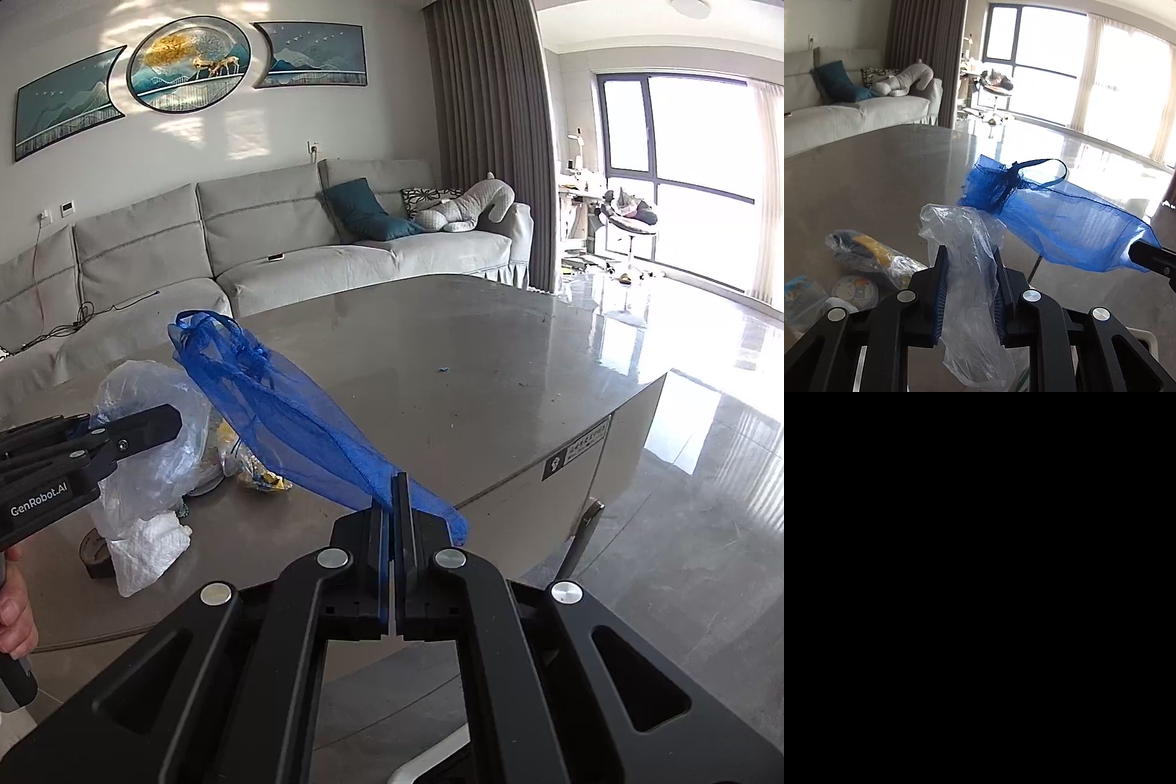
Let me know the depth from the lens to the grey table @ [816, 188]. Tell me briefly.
I'd say 15 inches.
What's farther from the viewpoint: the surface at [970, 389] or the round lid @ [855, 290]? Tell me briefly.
The round lid @ [855, 290] is further.
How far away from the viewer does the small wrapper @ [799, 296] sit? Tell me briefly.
That's 6 inches.
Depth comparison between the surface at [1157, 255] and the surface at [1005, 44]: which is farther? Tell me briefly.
Farther: the surface at [1005, 44]
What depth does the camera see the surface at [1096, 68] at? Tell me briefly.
Somewhere near 113 inches.
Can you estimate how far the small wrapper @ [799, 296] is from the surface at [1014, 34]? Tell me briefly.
They're about 170 inches apart.
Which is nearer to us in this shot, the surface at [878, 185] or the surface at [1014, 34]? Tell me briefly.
The surface at [878, 185] is closer to the camera.
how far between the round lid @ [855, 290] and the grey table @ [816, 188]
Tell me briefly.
approx 12 inches
